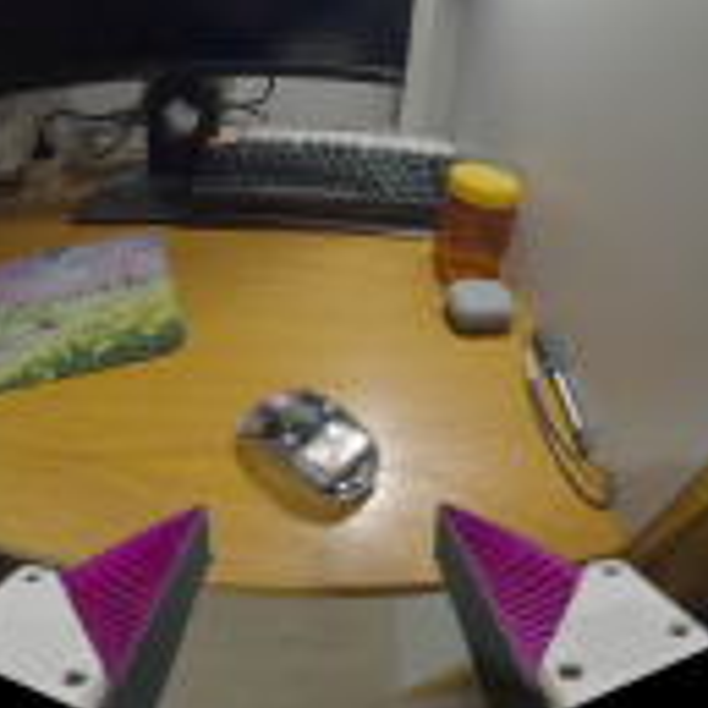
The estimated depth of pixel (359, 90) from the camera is 71.2 centimeters.
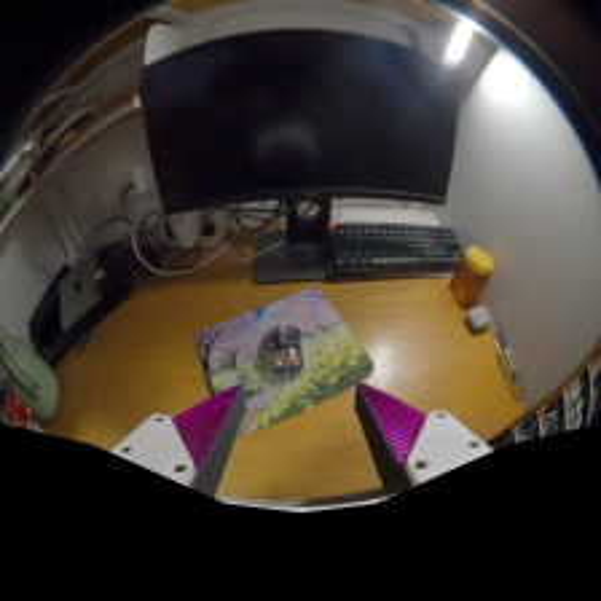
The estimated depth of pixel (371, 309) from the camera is 45.3 centimeters.
